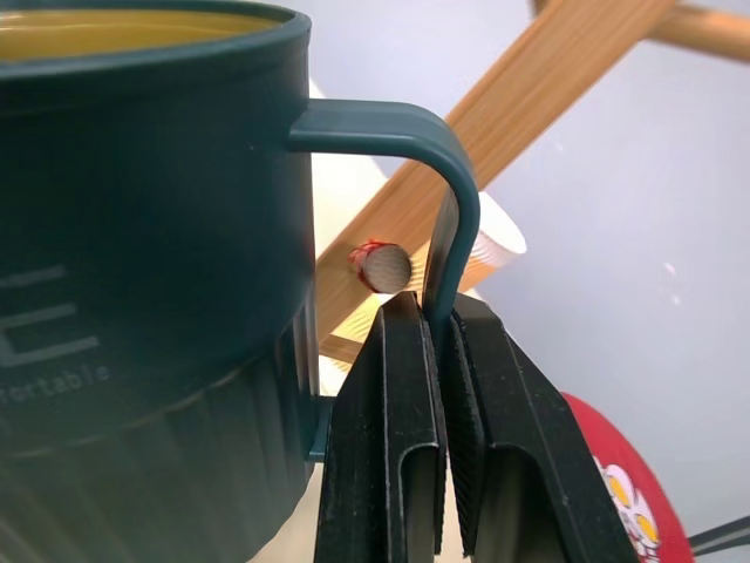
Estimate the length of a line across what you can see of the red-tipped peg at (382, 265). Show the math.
Physical size ≈ 1.8 cm
Edge pixels: (364, 284), (401, 247)
Size in pixels = √((401 − 364)² + (284 − 247)²) = 52 px
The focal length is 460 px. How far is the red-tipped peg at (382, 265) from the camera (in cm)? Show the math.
Depth = focal length × physical size ÷ size in pixels = 460 × 1.8 ÷ 52 = 15.9 cm
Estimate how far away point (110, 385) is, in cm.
6.5
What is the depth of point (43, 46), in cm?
10.4
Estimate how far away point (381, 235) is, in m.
0.156
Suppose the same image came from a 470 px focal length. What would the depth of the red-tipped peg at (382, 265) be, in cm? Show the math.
Depth = focal length × physical size ÷ size in pixels = 470 × 1.8 ÷ 52 = 16.3 cm
